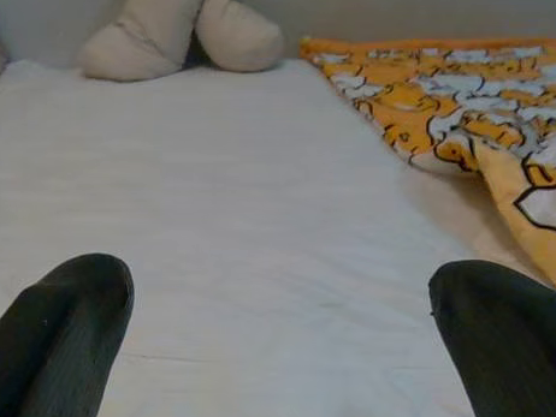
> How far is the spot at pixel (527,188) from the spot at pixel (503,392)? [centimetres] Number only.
49.0
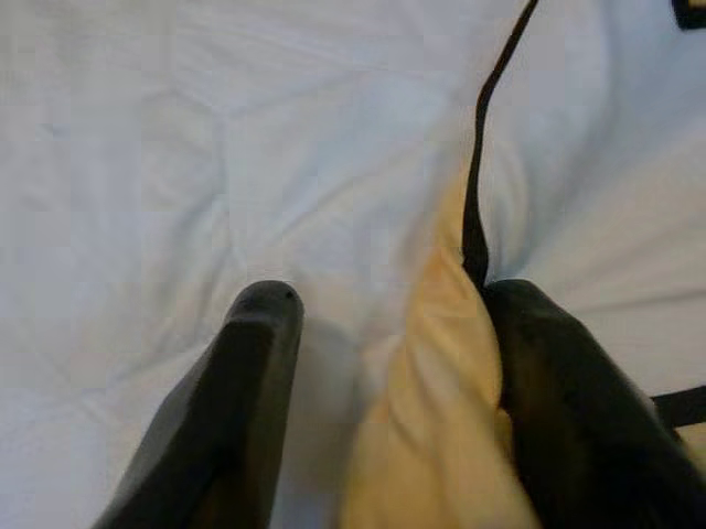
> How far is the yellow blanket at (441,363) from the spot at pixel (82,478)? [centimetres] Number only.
8.7
